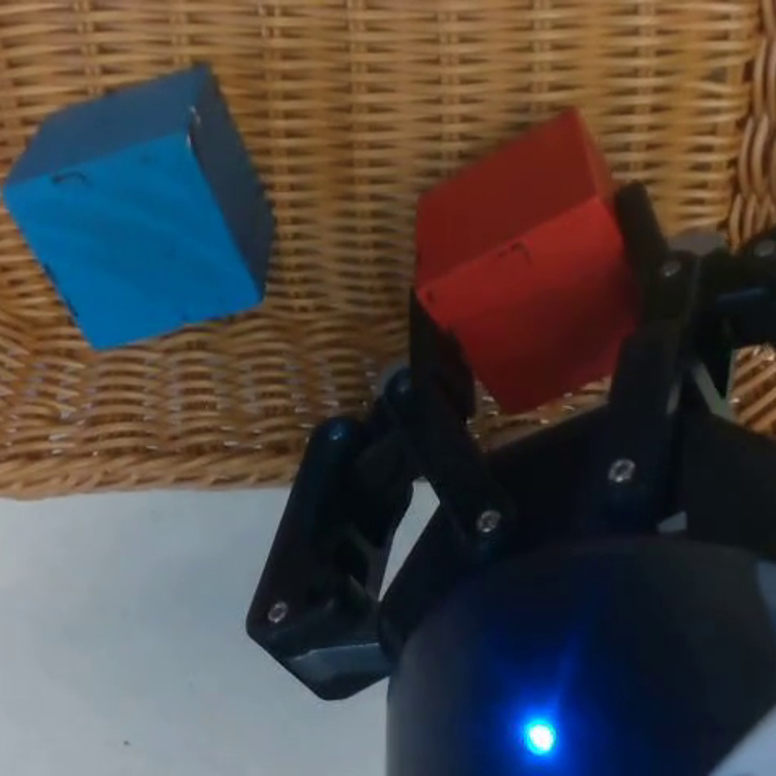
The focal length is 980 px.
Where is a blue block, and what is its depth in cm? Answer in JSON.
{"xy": [133, 194], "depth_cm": 23.8}
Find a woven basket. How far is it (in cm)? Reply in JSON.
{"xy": [757, 113], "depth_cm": 28.3}
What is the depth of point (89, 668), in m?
0.449
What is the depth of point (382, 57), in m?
0.275
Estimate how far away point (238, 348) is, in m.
0.318
